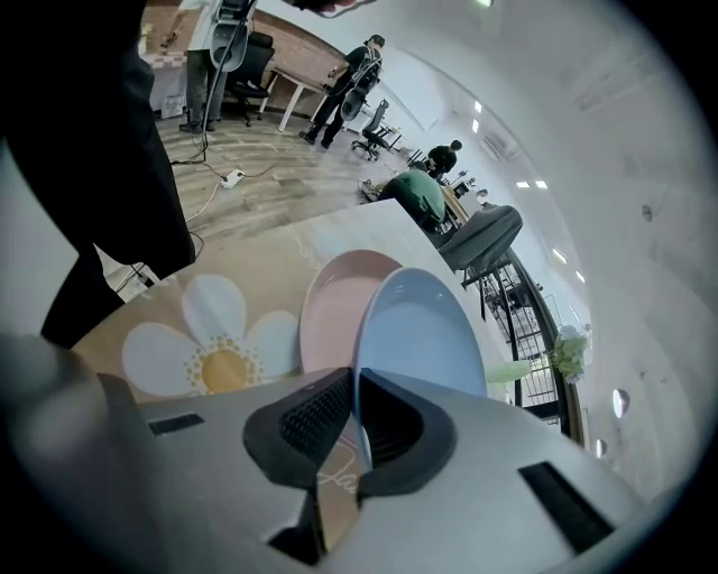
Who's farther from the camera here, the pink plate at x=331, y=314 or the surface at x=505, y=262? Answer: the surface at x=505, y=262
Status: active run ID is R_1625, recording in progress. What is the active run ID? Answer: The active run ID is R_1625.
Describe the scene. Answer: A gripper reaches toward two overlapping oval plates, one pink and one blue, on a table with a large flower design. Behind it is a bright room with a wood-look floor, desks and office chairs. Several people are standing or working in the background.
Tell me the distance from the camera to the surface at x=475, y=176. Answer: 3.56 m
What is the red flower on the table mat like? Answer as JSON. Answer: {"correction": "The flower is not red; it has white petals and a yellow-orange center."}
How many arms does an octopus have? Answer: An octopus has eight arms.
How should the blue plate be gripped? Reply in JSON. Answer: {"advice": "Pinch it gently by the rim, keep it steady while lifting, and avoid knocking it against the plate beside it."}
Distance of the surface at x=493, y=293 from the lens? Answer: 3.08 m
